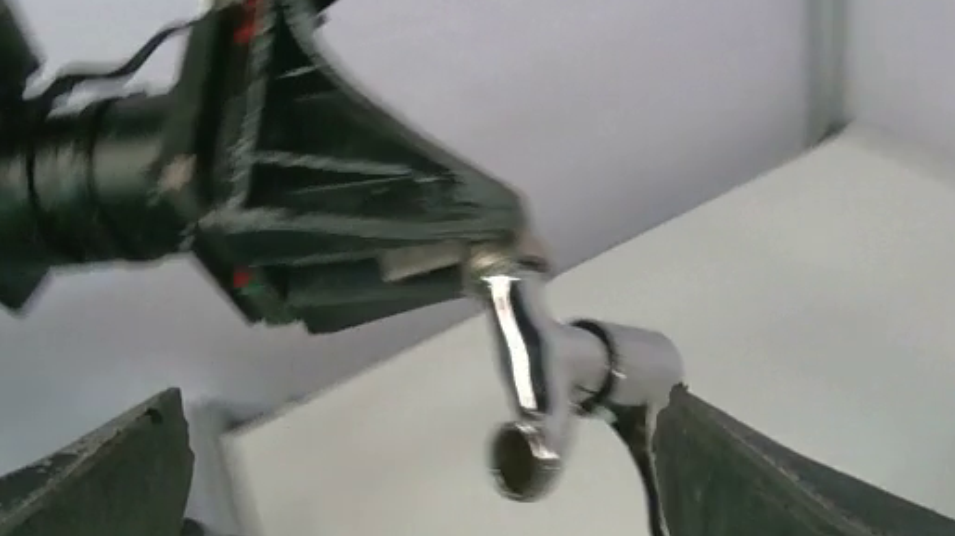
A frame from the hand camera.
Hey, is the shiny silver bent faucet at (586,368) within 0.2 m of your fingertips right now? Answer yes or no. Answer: yes
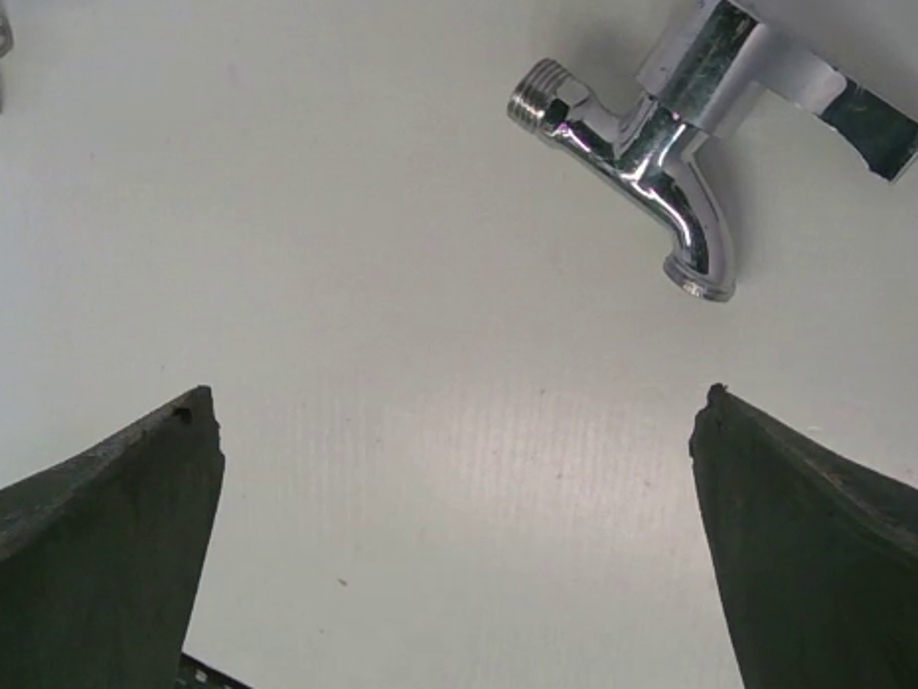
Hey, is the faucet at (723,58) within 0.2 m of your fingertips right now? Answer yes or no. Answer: yes
